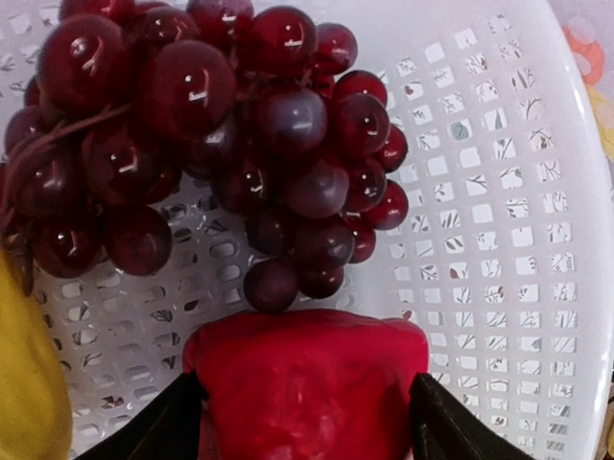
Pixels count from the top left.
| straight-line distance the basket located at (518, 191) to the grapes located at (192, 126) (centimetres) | 10.1 |
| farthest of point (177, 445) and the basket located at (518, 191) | basket located at (518, 191) |
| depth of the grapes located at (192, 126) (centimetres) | 5.9 |
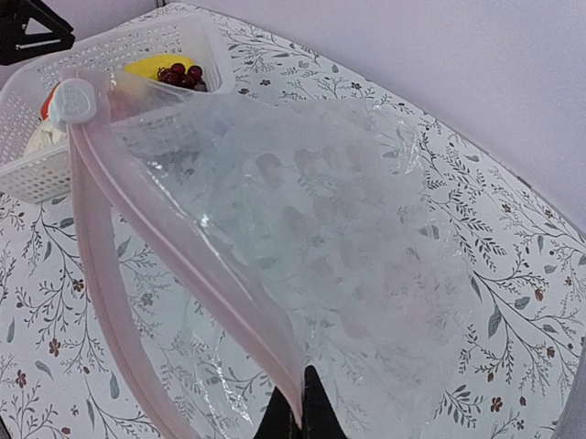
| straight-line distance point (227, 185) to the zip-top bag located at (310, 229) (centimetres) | 10.5 |
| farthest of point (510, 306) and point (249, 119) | point (249, 119) |
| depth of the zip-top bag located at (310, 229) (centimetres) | 32.5 |
